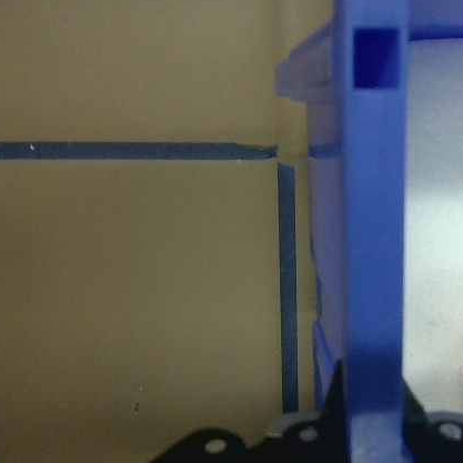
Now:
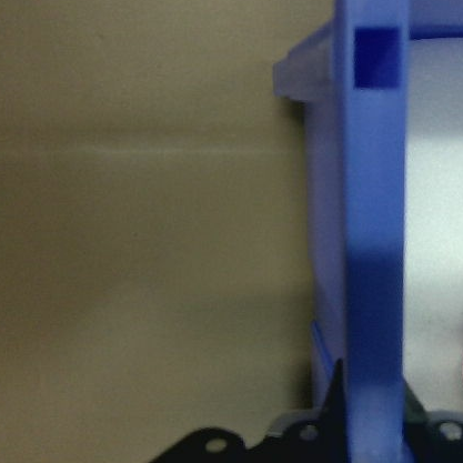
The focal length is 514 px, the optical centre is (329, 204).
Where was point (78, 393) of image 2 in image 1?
out of view
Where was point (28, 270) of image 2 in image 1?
out of view
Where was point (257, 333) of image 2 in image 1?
out of view
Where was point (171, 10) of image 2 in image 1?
out of view
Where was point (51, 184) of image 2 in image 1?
out of view
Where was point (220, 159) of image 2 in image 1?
out of view
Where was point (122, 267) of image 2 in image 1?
out of view
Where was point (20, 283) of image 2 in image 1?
out of view
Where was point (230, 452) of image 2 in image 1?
on the gripper
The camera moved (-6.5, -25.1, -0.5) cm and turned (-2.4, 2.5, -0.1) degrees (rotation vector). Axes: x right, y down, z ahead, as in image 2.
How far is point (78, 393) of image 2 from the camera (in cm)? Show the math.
Same point in image 1: out of view, so can't triangulate
Depth by eye ~ 25.4 cm
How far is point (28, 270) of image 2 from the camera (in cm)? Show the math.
Same point in image 1: out of view, so can't triangulate
Depth by eye ~ 23.8 cm
